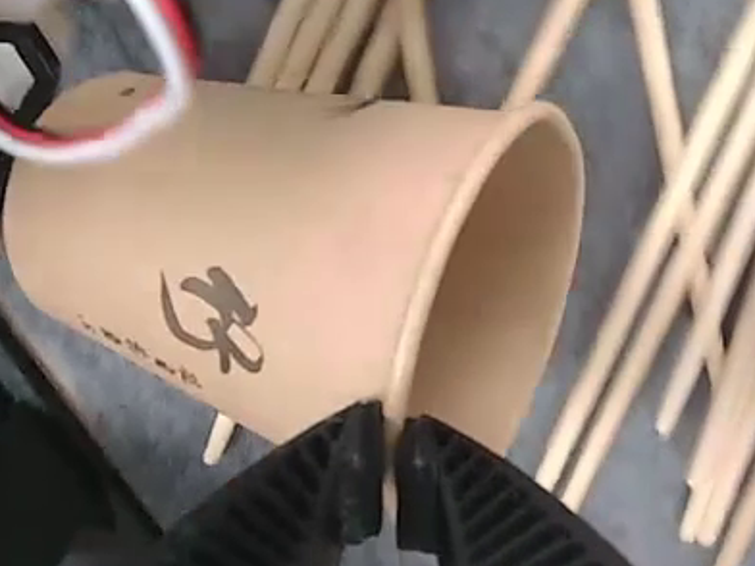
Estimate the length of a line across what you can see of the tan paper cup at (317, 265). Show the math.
Real size ≈ 12.3 cm
Edges: (6, 245), (569, 282)
Size in the image = √((569 - 6)² + (282 - 245)²) = 564 px
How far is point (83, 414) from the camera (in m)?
0.23
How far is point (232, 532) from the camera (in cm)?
10.1
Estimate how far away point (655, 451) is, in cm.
23.9
